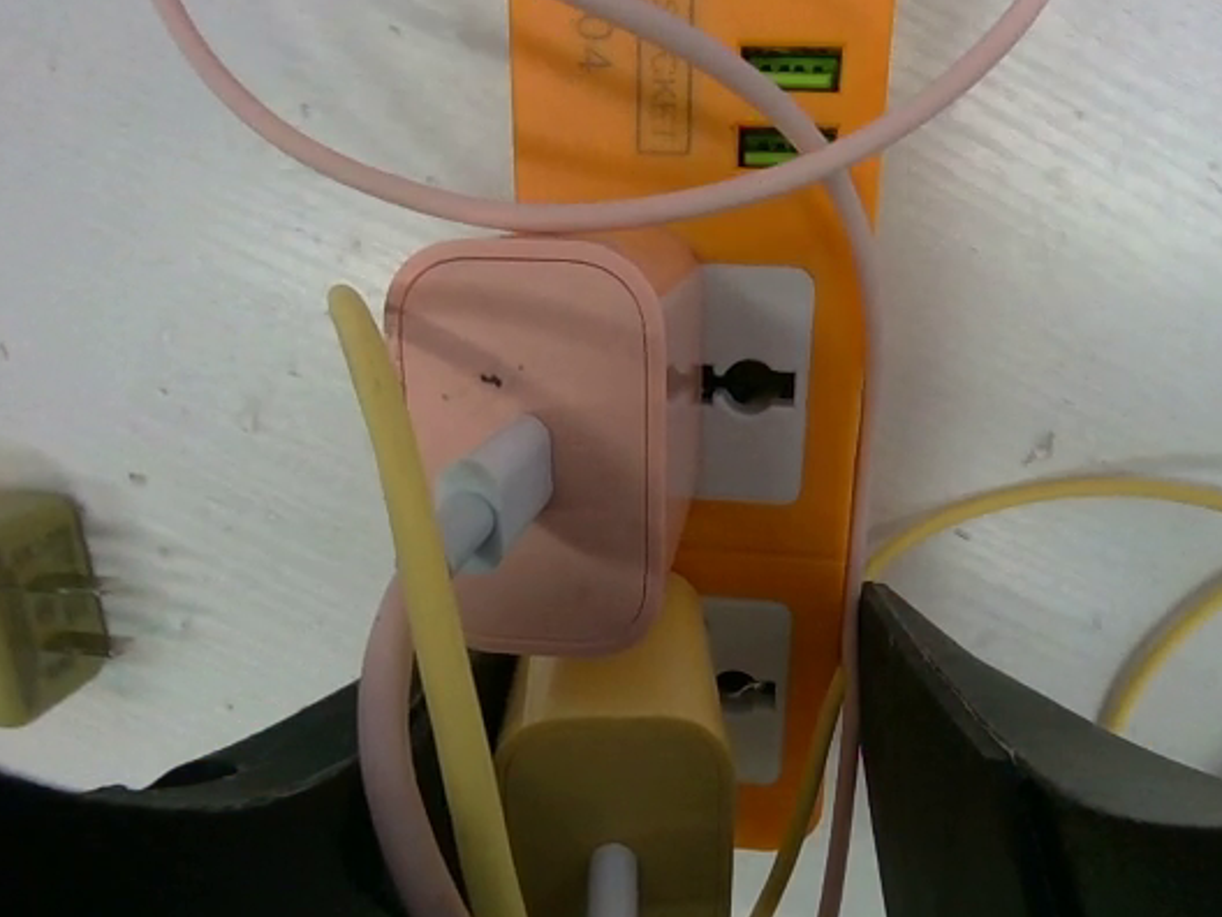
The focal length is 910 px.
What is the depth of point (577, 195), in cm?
12.0
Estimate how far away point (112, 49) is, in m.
0.151
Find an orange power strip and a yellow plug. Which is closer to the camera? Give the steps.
Orange power strip: at (616, 116), depth ≈ 11.6 cm
Yellow plug: at (24, 619), depth ≈ 17.2 cm
Comparison: 11.6 < 17.2
Closer to the camera: orange power strip
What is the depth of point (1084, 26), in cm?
13.5
